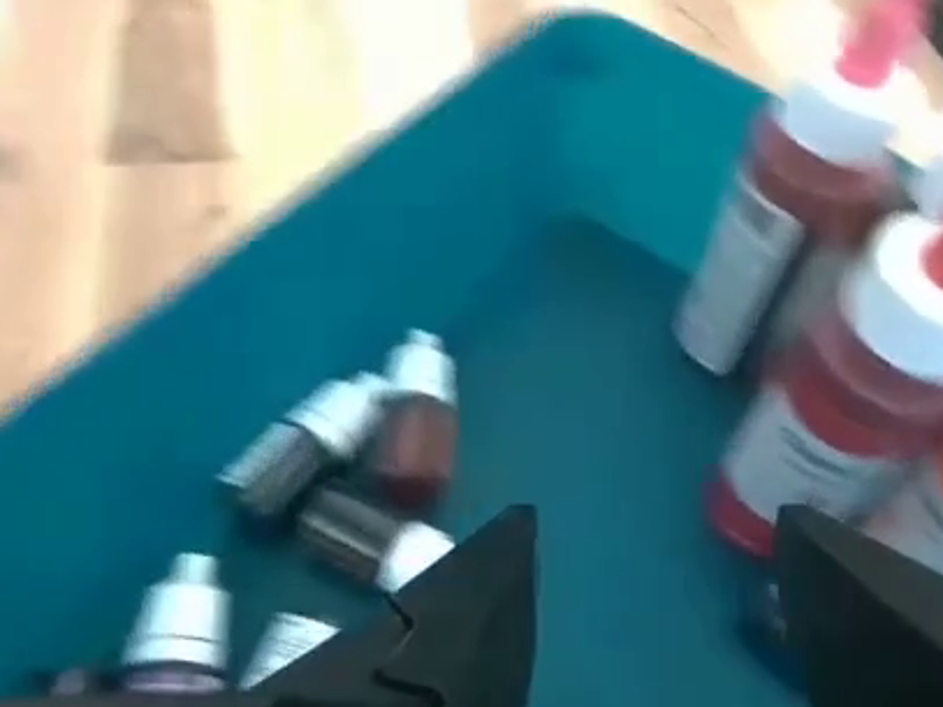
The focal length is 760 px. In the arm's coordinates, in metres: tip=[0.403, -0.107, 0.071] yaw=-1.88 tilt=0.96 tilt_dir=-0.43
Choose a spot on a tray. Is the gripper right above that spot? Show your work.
Tray: at (508, 232)
Where the gripper would land: (569, 676)
Gap right in the picture ≈ -0.023 m
Gap up in the picture ≈ 0.134 m
Picture right, in the arm's axes = (cos(yaw), sin(yaw)) = (cos(-1.88), sin(-1.88)) = (-0.304, -0.953)
Picture up, in the arm's axes = (-sin(yaw), cos(yaw)) = (0.953, -0.304)
Move = gap right * picture right + gap up * picture up = -0.023 * (-0.304, -0.953) + 0.134 * (0.953, -0.304) = (0.135, -0.019) m
Target = tip + move = (0.403, -0.107) + (0.135, -0.019) = (0.538, -0.126) m
Length of the move = sqrt(0.135^2 + (-0.019)^2) = 0.136 m
Lined up (within 0.02 m)? 0.136 >= 0.02, so no
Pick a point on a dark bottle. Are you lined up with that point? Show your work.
Dark bottle: at (422, 425)
Where the gripper would land: (569, 676)
Gap right in the picture ≈ -0.040 m
Gap up in the picture ≈ 0.056 m
Picture right, in the arm's axes = (cos(yaw), sin(yaw)) = (cos(-1.88), sin(-1.88)) = (-0.304, -0.953)
Picture up, in the arm's axes = (-sin(yaw), cos(yaw)) = (0.953, -0.304)
Move = gap right * picture right + gap up * picture up = -0.040 * (-0.304, -0.953) + 0.056 * (0.953, -0.304) = (0.066, 0.021) m
Target = tip + move = (0.403, -0.107) + (0.066, 0.021) = (0.469, -0.086) m
Length of the move = sqrt(0.066^2 + 0.021^2) = 0.069 m
Lined up (within 0.02 m)? 0.069 >= 0.02, so no
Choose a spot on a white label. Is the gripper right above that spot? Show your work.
White label: at (756, 232)
Where the gripper would land: (569, 676)
Gap right in the picture ≈ 0.037 m
Gap up in the picture ≈ 0.095 m
Picture right, in the arm's axes = (cos(yaw), sin(yaw)) = (cos(-1.88), sin(-1.88)) = (-0.304, -0.953)
Picture up, in the arm's axes = (-sin(yaw), cos(yaw)) = (0.953, -0.304)
Move = gap right * picture right + gap up * picture up = 0.037 * (-0.304, -0.953) + 0.095 * (0.953, -0.304) = (0.079, -0.064) m
Target = tip + move = (0.403, -0.107) + (0.079, -0.064) = (0.482, -0.171) m
Length of the move = sqrt(0.079^2 + (-0.064)^2) = 0.102 m
Lined up (within 0.02 m)? 0.102 >= 0.02, so no
